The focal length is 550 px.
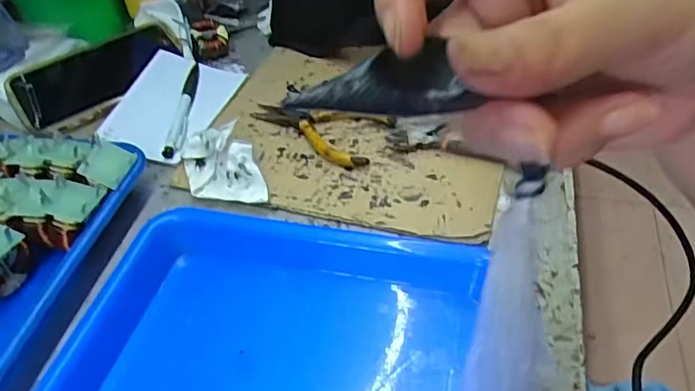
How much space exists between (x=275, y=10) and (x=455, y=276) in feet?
1.252

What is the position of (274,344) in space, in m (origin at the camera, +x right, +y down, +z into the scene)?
(-0.045, 0.091, 0.338)

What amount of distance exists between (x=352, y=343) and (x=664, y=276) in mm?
630

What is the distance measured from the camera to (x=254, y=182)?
1.390 feet

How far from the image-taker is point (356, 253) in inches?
14.03

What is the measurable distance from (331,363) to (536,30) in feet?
0.794

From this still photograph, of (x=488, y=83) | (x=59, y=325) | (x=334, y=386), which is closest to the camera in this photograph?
(x=488, y=83)

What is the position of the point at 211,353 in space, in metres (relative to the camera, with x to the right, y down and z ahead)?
(-0.083, 0.096, 0.338)

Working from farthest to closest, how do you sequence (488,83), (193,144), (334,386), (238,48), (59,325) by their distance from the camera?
(238,48) > (193,144) > (59,325) > (334,386) > (488,83)

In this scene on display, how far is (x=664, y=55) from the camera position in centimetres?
15.3

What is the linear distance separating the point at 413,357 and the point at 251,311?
0.106 meters

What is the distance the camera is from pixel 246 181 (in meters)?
0.430

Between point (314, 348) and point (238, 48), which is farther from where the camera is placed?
point (238, 48)

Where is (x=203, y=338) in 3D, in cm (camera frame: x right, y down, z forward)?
(-9.0, 8.9, 34.6)

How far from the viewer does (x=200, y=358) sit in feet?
1.104

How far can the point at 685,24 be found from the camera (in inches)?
5.78

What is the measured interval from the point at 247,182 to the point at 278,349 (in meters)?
0.144

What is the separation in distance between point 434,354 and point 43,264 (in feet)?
0.920

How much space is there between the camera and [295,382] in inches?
12.71

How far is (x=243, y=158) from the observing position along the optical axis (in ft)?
1.415

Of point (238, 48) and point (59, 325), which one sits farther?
point (238, 48)

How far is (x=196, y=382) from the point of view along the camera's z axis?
1.071 ft
